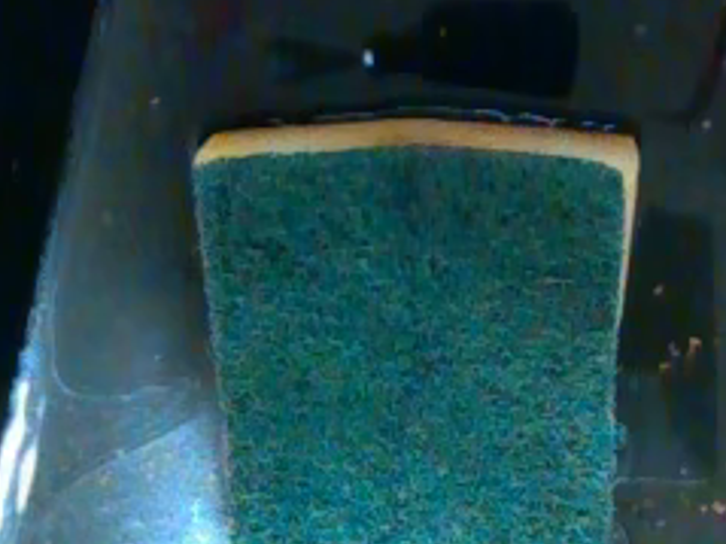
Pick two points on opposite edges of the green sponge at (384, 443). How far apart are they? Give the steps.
True span ≈ 4.5 cm
Edge pixels: (229, 443), (615, 443)
Apparent span = 615 − 229 = 386 px
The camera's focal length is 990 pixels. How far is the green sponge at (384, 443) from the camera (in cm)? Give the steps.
Depth = focal length × true span / apparent span = 990 × 4.5 / 386 = 11.5 cm
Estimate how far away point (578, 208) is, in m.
0.110
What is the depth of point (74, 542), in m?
0.154
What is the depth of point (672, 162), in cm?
13.9
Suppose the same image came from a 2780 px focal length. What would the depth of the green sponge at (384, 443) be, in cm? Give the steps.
Depth = focal length × true span / apparent span = 2780 × 4.5 / 386 = 32.4 cm
